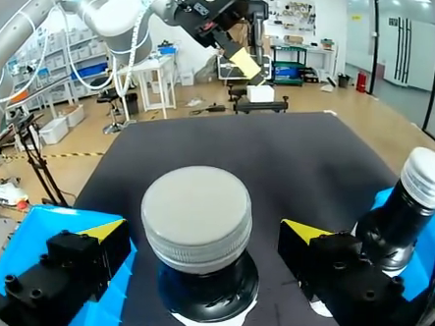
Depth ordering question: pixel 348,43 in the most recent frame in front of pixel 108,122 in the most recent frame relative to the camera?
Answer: No
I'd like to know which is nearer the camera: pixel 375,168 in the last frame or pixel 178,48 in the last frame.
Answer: Pixel 375,168 in the last frame
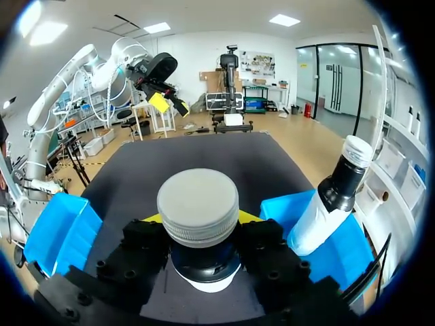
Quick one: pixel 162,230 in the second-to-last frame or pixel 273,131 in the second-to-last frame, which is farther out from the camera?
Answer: Pixel 273,131 in the second-to-last frame
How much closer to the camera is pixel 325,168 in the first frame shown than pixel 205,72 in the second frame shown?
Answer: 296.9 centimeters
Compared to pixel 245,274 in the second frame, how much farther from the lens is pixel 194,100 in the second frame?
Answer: 372.9 centimeters
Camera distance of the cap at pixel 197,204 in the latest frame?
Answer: 6.1 centimeters
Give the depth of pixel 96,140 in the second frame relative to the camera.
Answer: 224.8 centimeters
